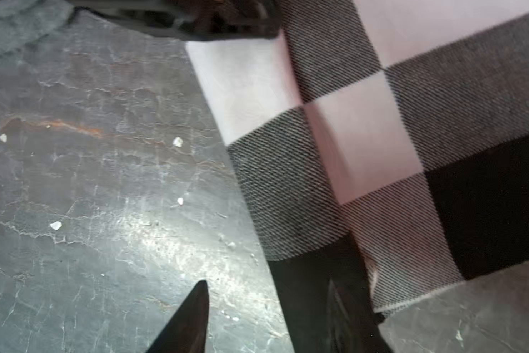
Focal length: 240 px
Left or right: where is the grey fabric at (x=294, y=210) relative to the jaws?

Right!

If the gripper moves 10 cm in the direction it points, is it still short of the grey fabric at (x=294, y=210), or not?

No.

